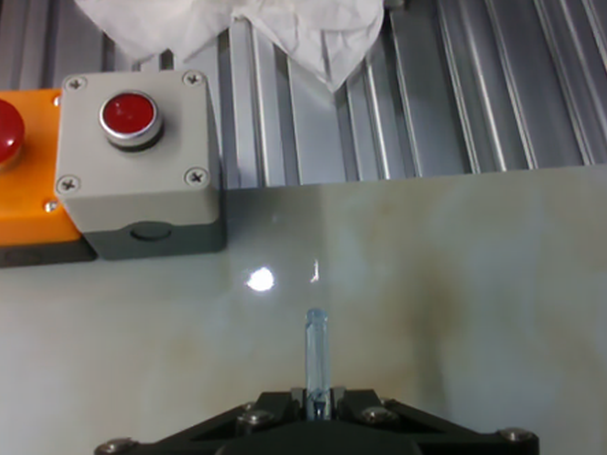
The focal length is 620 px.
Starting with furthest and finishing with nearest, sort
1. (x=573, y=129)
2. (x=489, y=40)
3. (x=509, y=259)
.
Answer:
(x=489, y=40)
(x=573, y=129)
(x=509, y=259)

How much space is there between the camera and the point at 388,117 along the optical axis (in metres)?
0.43

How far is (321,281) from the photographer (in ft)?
1.23

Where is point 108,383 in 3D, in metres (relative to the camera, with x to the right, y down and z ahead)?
(-0.107, 0.086, 0.347)

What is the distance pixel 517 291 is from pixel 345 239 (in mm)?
110

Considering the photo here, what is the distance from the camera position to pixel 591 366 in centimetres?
35.8

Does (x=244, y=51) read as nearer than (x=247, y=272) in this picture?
No

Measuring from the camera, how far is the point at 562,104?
436mm

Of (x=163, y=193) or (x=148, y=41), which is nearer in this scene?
(x=163, y=193)

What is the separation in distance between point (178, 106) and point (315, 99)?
132 mm

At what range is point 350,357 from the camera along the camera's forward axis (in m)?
0.36

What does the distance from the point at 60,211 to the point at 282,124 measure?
0.16 m

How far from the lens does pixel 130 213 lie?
1.047ft

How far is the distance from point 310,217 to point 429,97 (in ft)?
0.42

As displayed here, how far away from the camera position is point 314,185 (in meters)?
0.40

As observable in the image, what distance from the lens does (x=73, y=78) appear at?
13.00 inches

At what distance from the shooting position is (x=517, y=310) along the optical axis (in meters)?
0.37

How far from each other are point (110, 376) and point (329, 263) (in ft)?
0.46

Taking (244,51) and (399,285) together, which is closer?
(399,285)

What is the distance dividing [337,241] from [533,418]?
0.15m

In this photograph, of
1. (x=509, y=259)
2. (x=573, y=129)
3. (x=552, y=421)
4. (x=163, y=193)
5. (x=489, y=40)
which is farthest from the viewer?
(x=489, y=40)

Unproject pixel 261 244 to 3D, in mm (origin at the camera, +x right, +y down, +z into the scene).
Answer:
(-26, 11, 384)

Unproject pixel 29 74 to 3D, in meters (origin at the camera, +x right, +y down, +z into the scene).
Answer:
(-0.186, -0.104, 0.431)
